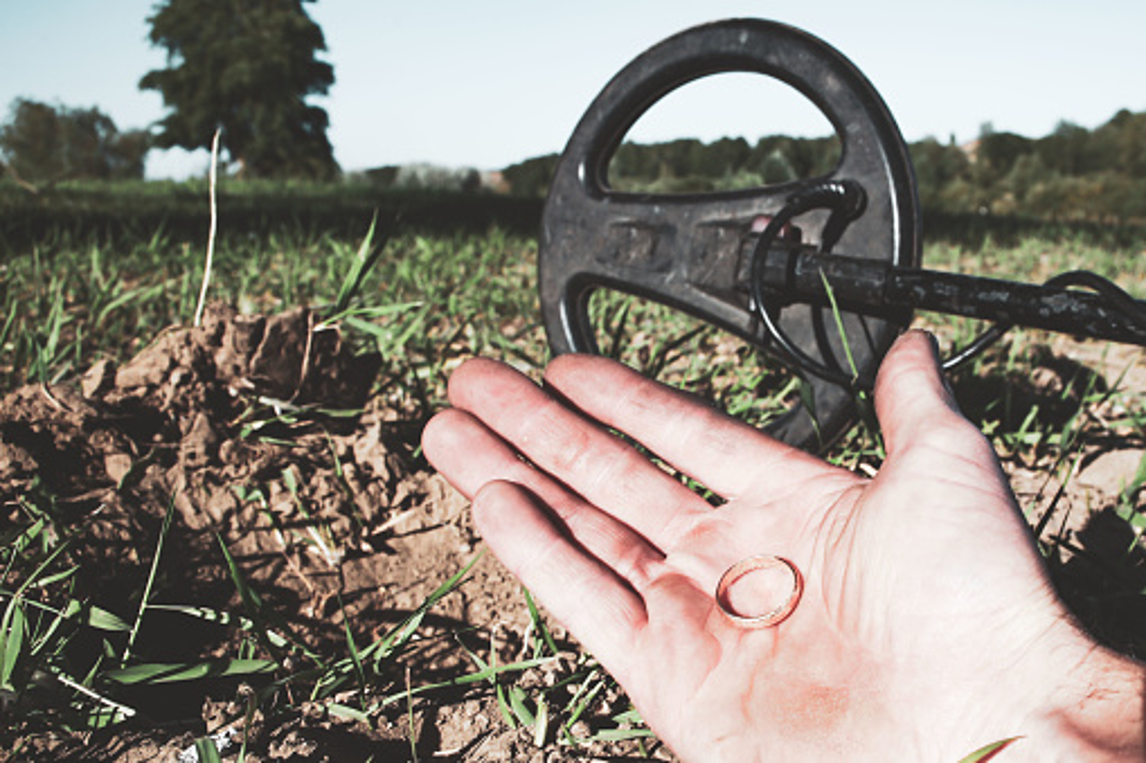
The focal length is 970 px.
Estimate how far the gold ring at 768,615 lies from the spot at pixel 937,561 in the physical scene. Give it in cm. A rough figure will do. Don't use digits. Four centimetres.
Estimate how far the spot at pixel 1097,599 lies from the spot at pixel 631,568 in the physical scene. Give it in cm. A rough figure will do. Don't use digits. Twelve centimetres.
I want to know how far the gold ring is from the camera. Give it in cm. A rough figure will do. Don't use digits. Twenty-three centimetres.
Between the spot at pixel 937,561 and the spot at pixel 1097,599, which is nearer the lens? The spot at pixel 937,561.
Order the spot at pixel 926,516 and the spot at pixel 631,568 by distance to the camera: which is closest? The spot at pixel 926,516.
